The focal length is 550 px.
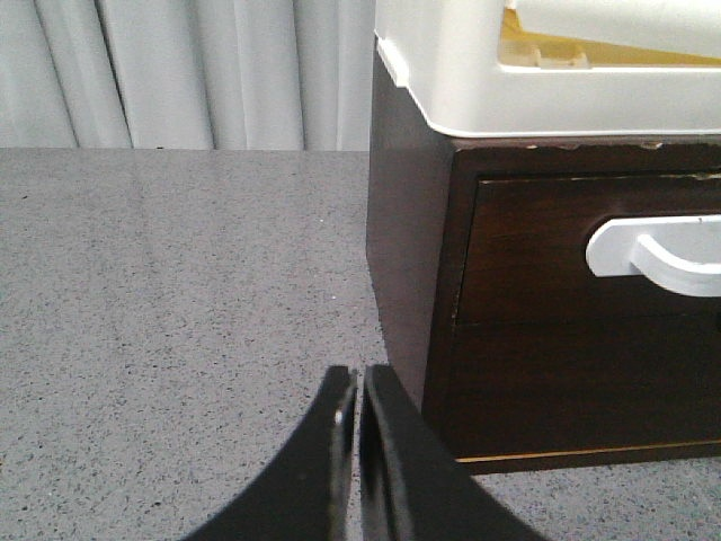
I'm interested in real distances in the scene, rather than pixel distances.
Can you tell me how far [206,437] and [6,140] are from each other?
1.927ft

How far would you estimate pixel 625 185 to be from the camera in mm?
244

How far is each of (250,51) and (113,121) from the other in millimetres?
207

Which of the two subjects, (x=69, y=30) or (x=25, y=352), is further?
(x=69, y=30)

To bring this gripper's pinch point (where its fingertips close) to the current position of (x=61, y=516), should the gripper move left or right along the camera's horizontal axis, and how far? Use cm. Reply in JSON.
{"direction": "left", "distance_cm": 16.7}

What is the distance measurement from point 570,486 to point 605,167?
0.668 feet

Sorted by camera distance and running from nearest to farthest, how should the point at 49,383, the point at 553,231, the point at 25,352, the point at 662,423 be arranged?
1. the point at 553,231
2. the point at 662,423
3. the point at 49,383
4. the point at 25,352

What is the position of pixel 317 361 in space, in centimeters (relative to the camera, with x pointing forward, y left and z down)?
(42.1, 3.3, 8.6)

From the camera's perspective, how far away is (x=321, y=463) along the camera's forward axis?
0.250 feet

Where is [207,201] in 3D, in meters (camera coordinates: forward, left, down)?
(0.633, 0.175, -0.053)

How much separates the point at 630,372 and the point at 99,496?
0.307 m

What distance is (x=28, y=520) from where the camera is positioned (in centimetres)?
31.0

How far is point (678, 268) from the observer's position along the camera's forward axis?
23.3 cm

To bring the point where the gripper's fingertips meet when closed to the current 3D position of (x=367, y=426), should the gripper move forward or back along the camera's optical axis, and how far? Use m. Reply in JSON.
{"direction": "back", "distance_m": 0.019}

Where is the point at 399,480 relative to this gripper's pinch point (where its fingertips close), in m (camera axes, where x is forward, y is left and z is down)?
(-0.043, -0.005, -0.003)

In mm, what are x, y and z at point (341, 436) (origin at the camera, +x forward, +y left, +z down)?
(85, 3, 29)

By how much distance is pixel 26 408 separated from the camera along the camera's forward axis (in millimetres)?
376

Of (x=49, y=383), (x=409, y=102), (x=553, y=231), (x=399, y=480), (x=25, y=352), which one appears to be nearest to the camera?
(x=399, y=480)

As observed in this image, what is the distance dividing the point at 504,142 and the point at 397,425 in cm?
17.1

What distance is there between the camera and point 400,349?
369mm

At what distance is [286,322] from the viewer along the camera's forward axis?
0.458m

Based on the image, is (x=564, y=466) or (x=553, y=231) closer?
(x=553, y=231)

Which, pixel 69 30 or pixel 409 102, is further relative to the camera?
pixel 69 30

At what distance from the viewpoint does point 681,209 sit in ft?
0.829

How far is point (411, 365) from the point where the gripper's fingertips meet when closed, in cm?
21.9

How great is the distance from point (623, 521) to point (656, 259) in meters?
0.170

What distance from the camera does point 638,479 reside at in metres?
0.341
